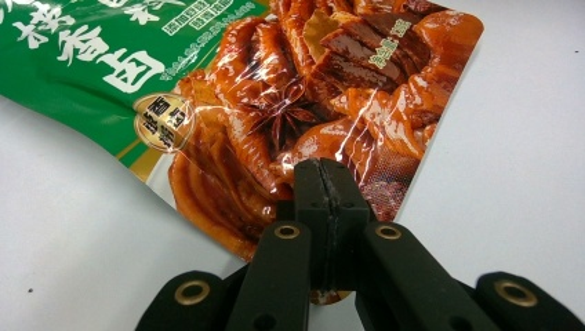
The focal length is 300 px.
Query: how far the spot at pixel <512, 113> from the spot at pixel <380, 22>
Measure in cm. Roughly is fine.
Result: 8 cm.
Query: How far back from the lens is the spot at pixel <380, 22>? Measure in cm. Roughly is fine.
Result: 15 cm.
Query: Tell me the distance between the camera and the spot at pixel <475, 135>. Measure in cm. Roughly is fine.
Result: 14 cm.
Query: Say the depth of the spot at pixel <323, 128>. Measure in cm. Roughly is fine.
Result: 12 cm.
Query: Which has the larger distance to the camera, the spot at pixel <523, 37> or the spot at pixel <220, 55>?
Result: The spot at pixel <523, 37>.
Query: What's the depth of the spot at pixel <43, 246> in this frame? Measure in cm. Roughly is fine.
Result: 11 cm.
